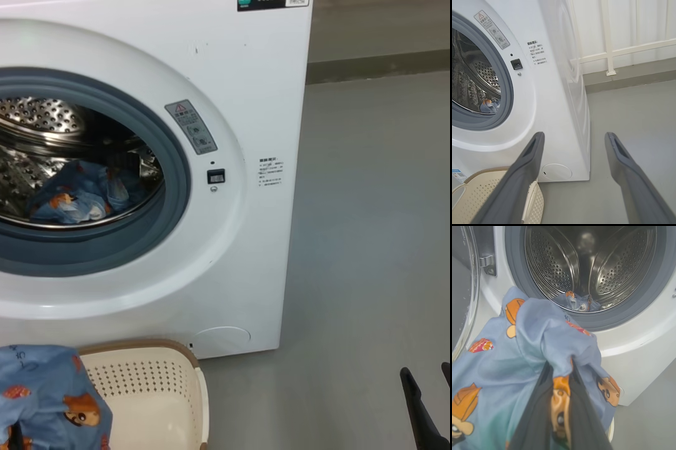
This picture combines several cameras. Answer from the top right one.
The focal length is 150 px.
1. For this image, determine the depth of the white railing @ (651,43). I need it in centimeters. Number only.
100.8
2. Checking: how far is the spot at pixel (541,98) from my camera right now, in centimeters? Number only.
36.7
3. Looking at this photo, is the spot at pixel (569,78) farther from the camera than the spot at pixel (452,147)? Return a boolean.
False
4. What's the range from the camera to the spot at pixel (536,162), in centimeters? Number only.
8.3
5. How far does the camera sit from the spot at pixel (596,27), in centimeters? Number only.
100.4
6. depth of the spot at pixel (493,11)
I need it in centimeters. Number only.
28.8
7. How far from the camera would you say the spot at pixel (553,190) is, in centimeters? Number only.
55.7
